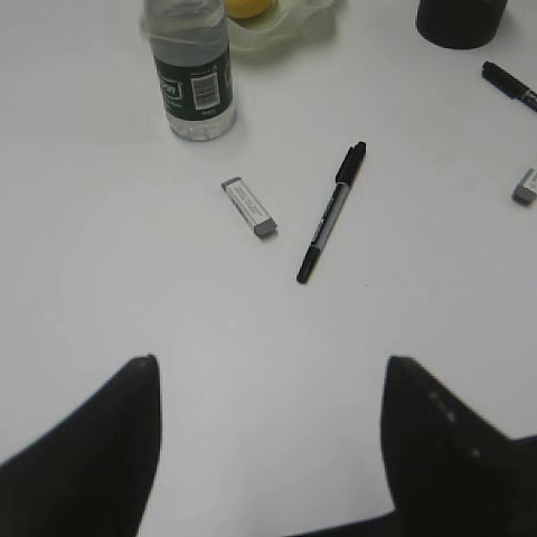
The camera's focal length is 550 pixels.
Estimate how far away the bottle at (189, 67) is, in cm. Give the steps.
Physical size: about 5.4 cm
Endpoints: (158, 71), (229, 64)
Apparent size = sqrt((229 - 158)^2 + (71 - 64)^2) = 71 px
Depth = focal length * physical size / apparent size = 550 * 5.4 / 71 = 41.8 cm
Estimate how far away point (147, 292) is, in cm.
38.7
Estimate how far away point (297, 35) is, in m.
0.544
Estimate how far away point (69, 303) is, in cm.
38.4
